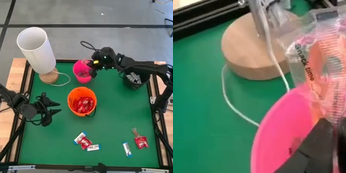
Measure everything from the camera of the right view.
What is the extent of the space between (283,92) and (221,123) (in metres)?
0.098

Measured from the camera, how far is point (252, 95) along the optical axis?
15.21 inches

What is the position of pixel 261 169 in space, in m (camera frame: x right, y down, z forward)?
(0.002, 0.067, 0.204)

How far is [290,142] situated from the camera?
246mm

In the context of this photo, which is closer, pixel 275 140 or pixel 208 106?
pixel 275 140

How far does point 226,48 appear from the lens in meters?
0.412

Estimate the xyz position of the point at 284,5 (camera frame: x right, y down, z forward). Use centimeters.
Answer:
(4.8, -15.0, 46.6)

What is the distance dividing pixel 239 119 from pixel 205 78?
0.106 meters

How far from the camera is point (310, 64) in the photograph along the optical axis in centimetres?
11.7

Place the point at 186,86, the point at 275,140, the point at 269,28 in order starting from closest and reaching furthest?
the point at 275,140 < the point at 269,28 < the point at 186,86

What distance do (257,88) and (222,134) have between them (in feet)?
0.276

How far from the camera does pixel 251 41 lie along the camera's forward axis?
0.407 m

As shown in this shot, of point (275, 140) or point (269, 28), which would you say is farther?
point (269, 28)

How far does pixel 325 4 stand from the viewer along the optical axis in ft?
1.486

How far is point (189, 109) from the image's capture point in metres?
0.400

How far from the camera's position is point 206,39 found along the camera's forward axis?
489 millimetres

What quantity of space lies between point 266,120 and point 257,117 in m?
0.143

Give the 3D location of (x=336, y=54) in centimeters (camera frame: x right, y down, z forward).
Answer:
(3.6, -1.5, 11.2)

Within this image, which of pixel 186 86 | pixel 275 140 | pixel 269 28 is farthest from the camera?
pixel 186 86

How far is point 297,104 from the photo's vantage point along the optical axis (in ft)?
0.773

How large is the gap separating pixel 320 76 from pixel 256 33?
31.3cm

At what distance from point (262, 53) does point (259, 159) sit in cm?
21.1
